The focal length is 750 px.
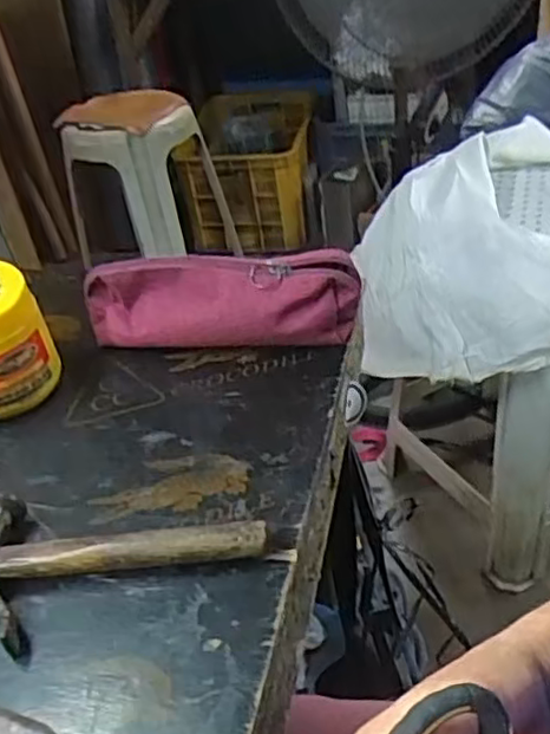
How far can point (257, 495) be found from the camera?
0.50 meters

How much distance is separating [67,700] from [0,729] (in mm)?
38

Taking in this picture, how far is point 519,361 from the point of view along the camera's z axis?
101.5cm

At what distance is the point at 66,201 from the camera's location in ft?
7.72

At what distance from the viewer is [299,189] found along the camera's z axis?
220.0 cm

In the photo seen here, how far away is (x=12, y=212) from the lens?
149.0 centimetres

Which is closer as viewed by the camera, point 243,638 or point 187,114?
point 243,638

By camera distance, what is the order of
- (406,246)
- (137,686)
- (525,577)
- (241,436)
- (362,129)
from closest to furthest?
(137,686) → (241,436) → (406,246) → (525,577) → (362,129)

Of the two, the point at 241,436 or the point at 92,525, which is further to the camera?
the point at 241,436

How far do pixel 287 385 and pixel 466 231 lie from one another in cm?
54.6

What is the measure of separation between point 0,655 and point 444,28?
4.427 feet

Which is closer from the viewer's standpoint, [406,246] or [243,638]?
[243,638]

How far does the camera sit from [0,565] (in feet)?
1.50

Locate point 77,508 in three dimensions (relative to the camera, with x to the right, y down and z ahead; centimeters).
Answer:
(-13.4, 9.8, 51.6)

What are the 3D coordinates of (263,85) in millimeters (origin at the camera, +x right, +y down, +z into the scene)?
(-26, -821, 2380)

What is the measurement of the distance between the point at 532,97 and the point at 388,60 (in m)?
0.33

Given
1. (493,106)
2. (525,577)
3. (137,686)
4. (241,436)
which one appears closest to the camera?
(137,686)

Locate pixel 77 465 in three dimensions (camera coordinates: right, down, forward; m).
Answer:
(-0.143, 0.073, 0.553)

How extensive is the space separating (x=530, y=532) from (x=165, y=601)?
90.8 cm

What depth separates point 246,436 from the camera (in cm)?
55.5

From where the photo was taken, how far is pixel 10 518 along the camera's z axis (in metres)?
0.49

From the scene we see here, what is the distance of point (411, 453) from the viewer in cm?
145.0

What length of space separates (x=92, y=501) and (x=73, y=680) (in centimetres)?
13.9
